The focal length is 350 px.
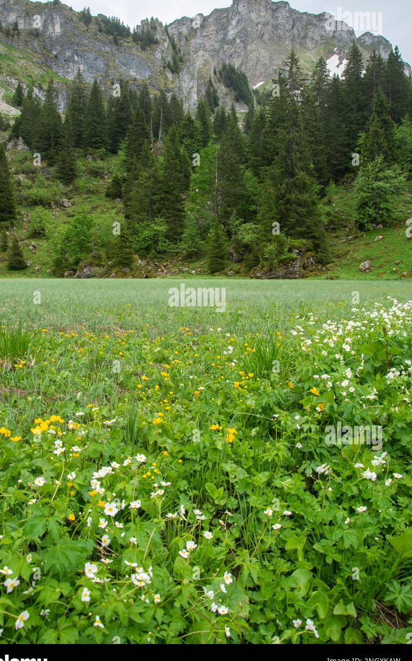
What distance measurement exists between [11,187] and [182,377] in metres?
67.6

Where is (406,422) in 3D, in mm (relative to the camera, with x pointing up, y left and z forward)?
(-749, -1637, 2963)

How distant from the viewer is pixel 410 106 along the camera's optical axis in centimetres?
5624

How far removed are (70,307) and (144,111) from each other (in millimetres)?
84727

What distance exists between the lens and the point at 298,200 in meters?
37.4

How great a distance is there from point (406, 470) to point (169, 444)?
5.83 feet

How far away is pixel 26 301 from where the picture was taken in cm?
926

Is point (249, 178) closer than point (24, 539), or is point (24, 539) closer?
point (24, 539)

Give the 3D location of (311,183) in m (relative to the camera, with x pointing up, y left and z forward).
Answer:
(16.00, -11.47, 38.65)

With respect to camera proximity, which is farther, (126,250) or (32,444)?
(126,250)

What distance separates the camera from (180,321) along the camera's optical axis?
7.03 m

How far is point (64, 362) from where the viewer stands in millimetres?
4267

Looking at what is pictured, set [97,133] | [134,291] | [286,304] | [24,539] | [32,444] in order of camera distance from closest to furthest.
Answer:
[24,539] < [32,444] < [286,304] < [134,291] < [97,133]

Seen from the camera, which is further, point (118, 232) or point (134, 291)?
point (118, 232)

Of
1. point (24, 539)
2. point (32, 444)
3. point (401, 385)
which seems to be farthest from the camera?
point (401, 385)

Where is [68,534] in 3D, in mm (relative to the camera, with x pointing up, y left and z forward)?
(-1082, 730, 1891)

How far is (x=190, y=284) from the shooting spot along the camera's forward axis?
21707 millimetres

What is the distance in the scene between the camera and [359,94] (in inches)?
2159

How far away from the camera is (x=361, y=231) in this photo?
39.6m

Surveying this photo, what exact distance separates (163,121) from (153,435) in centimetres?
8702

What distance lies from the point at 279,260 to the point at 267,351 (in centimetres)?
3188

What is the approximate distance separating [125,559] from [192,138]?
3069 inches
